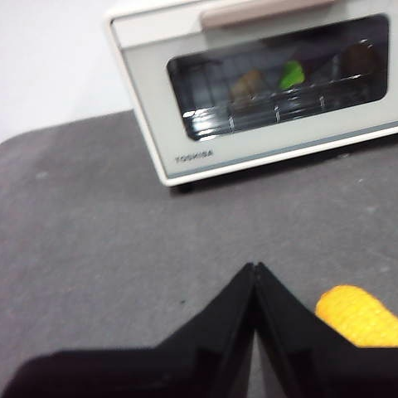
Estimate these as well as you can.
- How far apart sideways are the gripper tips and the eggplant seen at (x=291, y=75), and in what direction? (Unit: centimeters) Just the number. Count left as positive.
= -3.8
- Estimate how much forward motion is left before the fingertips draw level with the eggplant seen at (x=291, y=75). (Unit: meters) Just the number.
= 0.312
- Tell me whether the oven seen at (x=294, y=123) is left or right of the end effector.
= right
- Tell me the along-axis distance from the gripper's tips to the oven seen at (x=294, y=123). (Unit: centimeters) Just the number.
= 31.2
